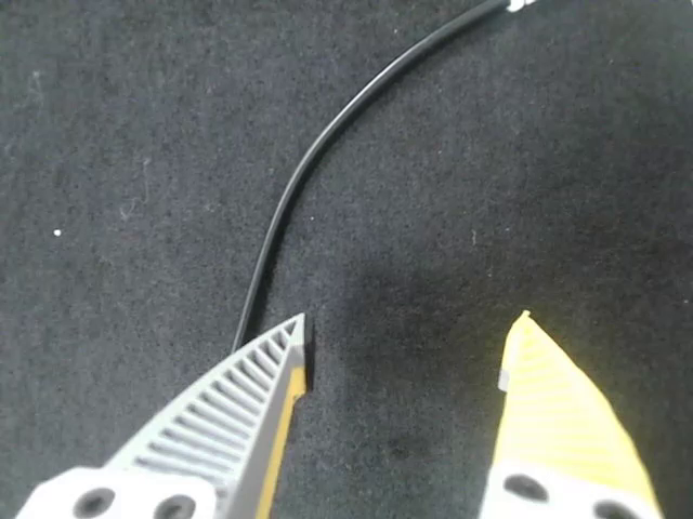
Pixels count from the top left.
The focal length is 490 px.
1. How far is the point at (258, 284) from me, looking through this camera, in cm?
14.7 centimetres
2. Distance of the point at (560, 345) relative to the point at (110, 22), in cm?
16.4 centimetres
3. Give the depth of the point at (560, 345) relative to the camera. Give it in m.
0.138 metres
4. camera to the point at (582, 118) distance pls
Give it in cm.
13.6 centimetres
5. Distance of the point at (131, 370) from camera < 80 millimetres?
no
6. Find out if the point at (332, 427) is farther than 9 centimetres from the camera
yes
